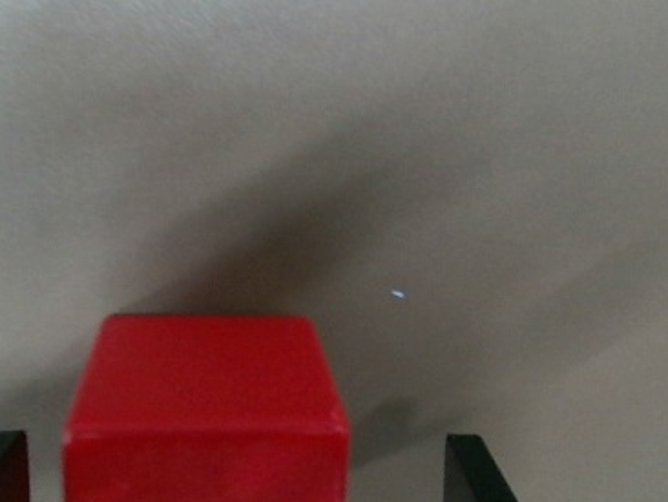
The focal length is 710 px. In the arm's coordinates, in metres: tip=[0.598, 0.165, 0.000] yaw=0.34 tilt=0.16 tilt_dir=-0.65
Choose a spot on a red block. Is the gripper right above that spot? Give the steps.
Red block: pixel (207, 440)
Where the gripper would land: (238, 450)
Error right in the picture ≈ -0.006 m
Error up in the picture ≈ 0.025 m
Picture right, in the arm's axes = (cos(yaw), sin(yaw)) = (cos(0.34), sin(0.34)) = (0.943, 0.333)
Picture up, in the arm's axes = (-sin(yaw), cos(yaw)) = (-0.333, 0.943)
Move = error right × picture right + error up × picture up = -0.006 × (0.943, 0.333) + 0.025 × (-0.333, 0.943) = (-0.014, 0.022) m
New position = tip + move = (0.598, 0.165) + (-0.014, 0.022) = (0.584, 0.187) m
Length of the move = √((-0.014)² + 0.022²) = 0.026 m
Lined up (within 0.02 m)? 0.026 ≥ 0.02, so no
